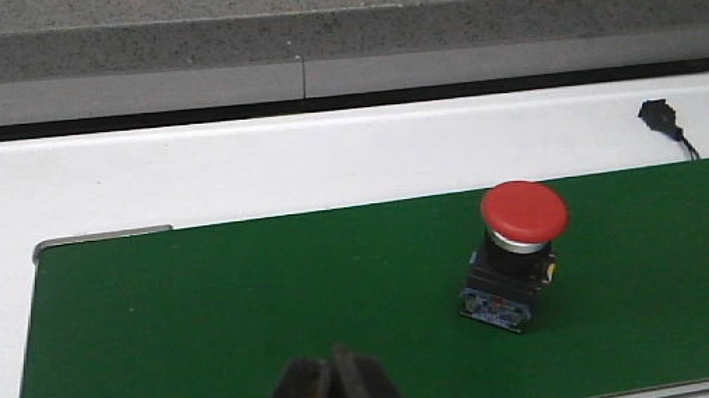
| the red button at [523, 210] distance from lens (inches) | 12 |
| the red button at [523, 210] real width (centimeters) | 4 |
